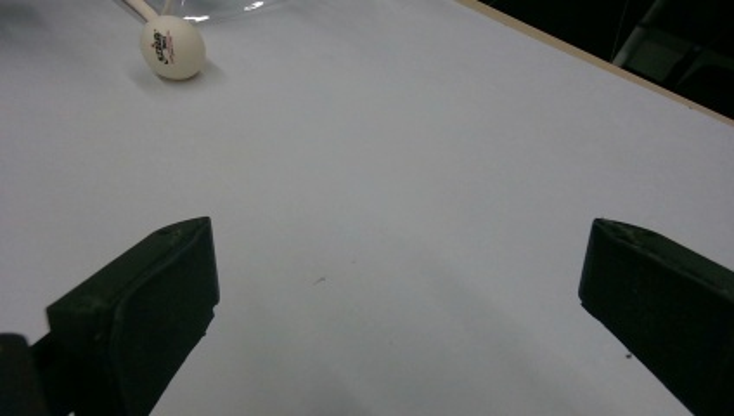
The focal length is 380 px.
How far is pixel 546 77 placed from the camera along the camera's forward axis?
352mm

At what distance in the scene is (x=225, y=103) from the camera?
25.2 centimetres

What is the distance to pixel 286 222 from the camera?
0.632 ft

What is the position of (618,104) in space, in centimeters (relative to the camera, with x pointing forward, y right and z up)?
(33.6, 22.7, 9.2)

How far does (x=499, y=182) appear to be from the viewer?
0.239m

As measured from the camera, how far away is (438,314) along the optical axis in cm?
17.1

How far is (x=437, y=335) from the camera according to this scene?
16.4 cm

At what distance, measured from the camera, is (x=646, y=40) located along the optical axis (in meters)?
1.331

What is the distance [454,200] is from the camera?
8.73 inches

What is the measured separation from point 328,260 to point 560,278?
121 millimetres

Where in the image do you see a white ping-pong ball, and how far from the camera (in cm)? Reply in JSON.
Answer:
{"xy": [172, 47], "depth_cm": 23.6}

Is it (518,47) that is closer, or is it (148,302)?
(148,302)

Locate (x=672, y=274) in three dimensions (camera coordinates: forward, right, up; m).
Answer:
(0.067, 0.055, -0.012)

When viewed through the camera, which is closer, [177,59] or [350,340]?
[350,340]

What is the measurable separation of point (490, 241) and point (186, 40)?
0.740ft

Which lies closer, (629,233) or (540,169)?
(629,233)

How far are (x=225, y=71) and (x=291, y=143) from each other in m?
0.093
